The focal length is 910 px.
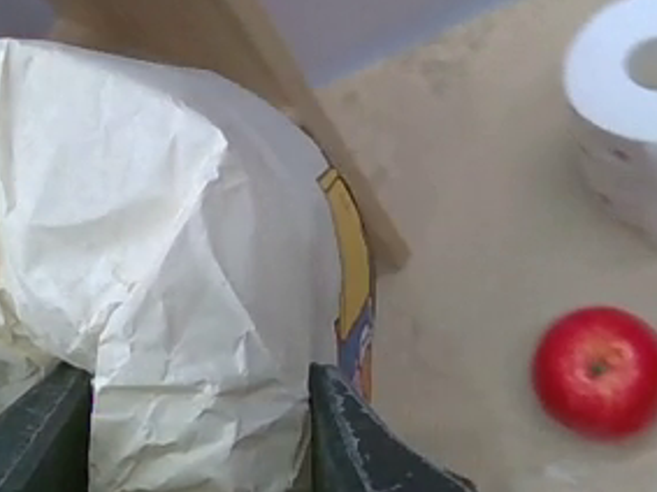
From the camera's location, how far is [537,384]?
537 mm

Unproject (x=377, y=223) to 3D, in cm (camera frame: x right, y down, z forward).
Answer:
(3.1, -1.5, 59.7)

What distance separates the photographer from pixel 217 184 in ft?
0.40

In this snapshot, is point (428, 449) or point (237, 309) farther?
point (428, 449)

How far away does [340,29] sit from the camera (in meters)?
0.72

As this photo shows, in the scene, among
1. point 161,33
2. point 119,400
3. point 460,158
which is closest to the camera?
point 119,400

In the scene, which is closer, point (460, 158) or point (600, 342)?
point (600, 342)

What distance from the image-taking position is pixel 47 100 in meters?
0.12

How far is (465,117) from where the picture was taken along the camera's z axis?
2.271ft

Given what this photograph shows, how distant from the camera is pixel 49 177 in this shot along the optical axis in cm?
12.3

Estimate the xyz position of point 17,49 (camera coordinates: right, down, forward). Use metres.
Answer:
(-0.045, -0.028, 0.127)

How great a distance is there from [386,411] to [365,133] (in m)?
0.23

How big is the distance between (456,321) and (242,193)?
1.687 feet

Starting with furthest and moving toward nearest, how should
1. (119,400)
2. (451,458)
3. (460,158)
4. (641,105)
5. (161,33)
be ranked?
(460,158)
(451,458)
(641,105)
(161,33)
(119,400)

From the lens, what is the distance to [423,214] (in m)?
0.67

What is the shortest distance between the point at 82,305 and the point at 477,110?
0.60 m

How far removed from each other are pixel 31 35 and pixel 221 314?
58.0cm

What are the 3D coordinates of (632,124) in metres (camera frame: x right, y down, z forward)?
(0.169, -0.068, 0.518)

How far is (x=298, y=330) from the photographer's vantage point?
13.0cm

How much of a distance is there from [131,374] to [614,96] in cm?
46.2

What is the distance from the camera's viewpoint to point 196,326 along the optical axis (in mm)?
121

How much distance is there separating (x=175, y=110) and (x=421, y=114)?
1.956ft

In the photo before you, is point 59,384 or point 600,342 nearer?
point 59,384
